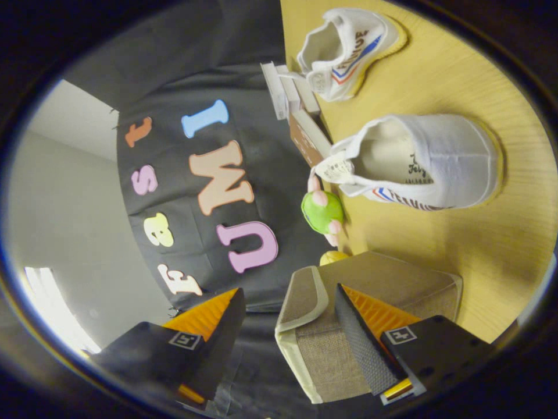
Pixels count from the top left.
**Question:** Depth to the surface at (x=183, y=271), please. Measure in millimetres.
**Answer:** Approx. 1092 millimeters.

**Question:** What is the distance between the camera and the surface at (x=191, y=183)? Measure in millimetres.
**Answer:** Approx. 996 millimeters.

**Question:** Depth comparison between the surface at (x=246, y=89) and the surface at (x=139, y=266): which is farther?
**Answer:** The surface at (x=139, y=266).

**Question:** Compared with the surface at (x=144, y=237), is the surface at (x=353, y=87) closer to the camera? Yes or no?
**Answer:** Yes.

**Question:** What is the depth value of the surface at (x=263, y=289)? Measure in millimetres.
**Answer:** Approx. 1042 millimeters.

**Question:** The surface at (x=246, y=89) from the surface at (x=144, y=237), distance? Measure in millimetres.
**Answer:** Approx. 1264 millimeters.

